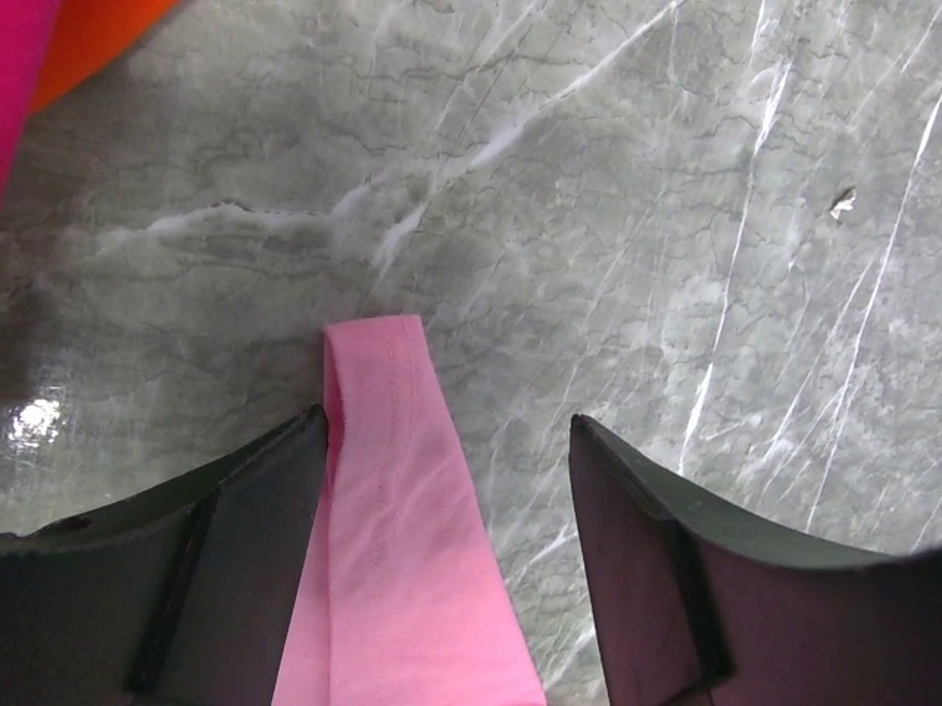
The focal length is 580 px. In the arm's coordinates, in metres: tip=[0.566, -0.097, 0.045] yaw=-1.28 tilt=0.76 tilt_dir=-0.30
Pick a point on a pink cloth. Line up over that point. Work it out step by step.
Pink cloth: at (404, 621)
Where the gripper would land: (412, 398)
Gap right in the image ≈ -0.003 m
Gap up in the image ≈ -0.080 m
Image right, in the arm's axes = (cos(yaw), sin(yaw)) = (cos(-1.28), sin(-1.28)) = (0.287, -0.958)
Image up, in the arm's axes = (-sin(yaw), cos(yaw)) = (0.958, 0.287)
Move = gap right × image right + gap up × image up = -0.003 × (0.287, -0.958) + (-0.080) × (0.958, 0.287) = (-0.078, -0.020) m
Target = tip + move = (0.566, -0.097) + (-0.078, -0.020) = (0.488, -0.117) m
Length of the move = √((-0.078)² + (-0.020)²) = 0.081 m
Lined up before moving (within 0.02 m)? 0.081 ≥ 0.02, so no
